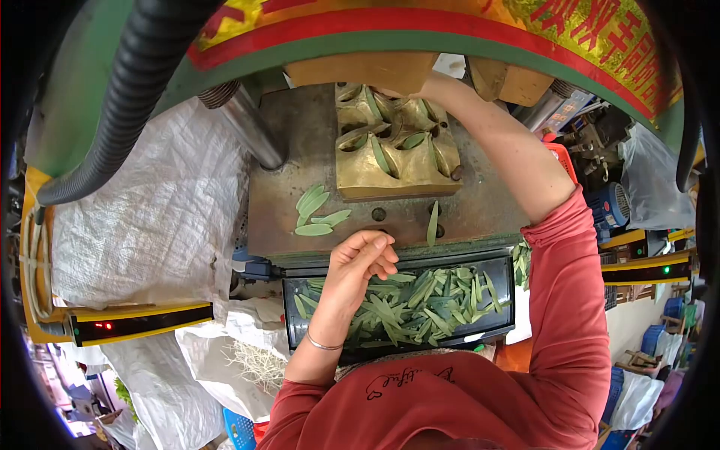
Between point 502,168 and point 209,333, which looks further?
point 209,333

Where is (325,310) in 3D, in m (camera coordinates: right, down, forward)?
(-0.046, 0.107, 0.278)

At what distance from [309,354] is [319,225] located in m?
0.194

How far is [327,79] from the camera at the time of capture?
117 mm

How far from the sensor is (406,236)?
324 mm

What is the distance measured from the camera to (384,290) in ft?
1.452

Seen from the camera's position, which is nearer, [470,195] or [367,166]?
[367,166]

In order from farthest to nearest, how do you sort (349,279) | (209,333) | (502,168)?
1. (209,333)
2. (349,279)
3. (502,168)

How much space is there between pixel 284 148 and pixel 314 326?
288mm

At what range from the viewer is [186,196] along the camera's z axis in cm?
25.7

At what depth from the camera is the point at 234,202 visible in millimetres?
415

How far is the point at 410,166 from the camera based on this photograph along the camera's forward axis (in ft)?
0.920

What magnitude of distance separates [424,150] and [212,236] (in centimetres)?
35.4

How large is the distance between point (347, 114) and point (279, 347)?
0.491 metres

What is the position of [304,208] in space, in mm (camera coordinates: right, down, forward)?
(-85, -27, 337)

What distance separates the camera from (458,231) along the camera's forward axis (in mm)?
328

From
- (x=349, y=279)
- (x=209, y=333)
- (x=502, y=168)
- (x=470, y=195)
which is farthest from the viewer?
(x=209, y=333)

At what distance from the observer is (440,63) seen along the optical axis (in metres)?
0.183

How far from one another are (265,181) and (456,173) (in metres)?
0.293

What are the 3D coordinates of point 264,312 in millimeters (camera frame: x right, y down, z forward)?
(-276, 243, 580)

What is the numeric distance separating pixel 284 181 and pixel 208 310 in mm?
247

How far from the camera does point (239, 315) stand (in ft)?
1.406

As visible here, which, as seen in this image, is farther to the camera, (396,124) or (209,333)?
(209,333)
